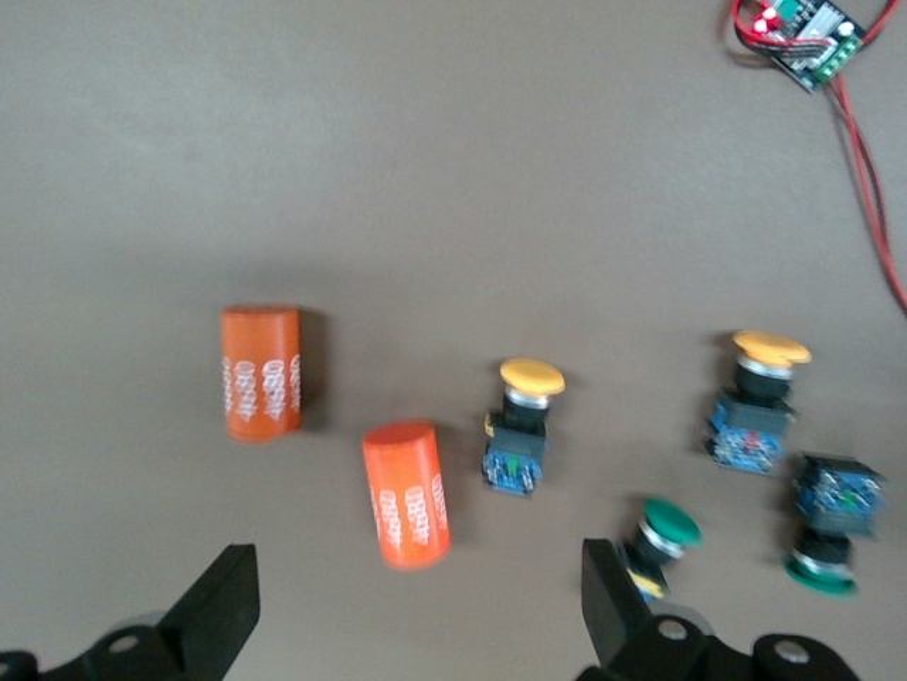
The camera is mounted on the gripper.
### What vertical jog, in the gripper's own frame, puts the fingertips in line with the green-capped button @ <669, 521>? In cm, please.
6.0cm down.

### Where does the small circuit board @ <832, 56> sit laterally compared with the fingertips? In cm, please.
20.5cm to the right.

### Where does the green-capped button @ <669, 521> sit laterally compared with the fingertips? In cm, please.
14.0cm to the right.

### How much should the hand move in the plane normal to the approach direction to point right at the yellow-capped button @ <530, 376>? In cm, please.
5.3cm to the right and 3.0cm up.

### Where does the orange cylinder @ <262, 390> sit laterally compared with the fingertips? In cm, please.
10.8cm to the left.

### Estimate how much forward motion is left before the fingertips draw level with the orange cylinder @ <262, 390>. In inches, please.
Approximately 6.7in.

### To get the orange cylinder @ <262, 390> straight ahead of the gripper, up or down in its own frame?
Up.

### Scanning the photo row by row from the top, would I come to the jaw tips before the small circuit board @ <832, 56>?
No.

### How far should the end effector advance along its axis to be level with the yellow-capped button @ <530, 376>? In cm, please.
Approximately 16.5cm.

